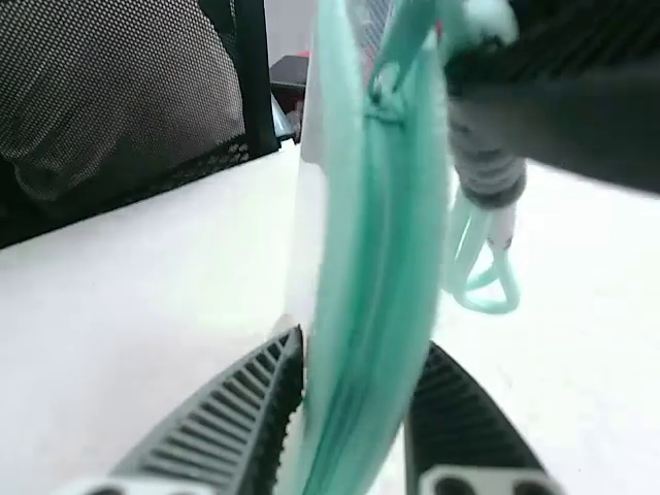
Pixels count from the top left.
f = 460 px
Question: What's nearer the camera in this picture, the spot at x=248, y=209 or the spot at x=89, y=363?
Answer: the spot at x=89, y=363

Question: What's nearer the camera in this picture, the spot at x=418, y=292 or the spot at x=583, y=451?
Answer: the spot at x=418, y=292

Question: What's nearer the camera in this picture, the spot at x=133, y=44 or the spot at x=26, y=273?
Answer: the spot at x=26, y=273

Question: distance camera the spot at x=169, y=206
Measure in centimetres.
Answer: 41 centimetres

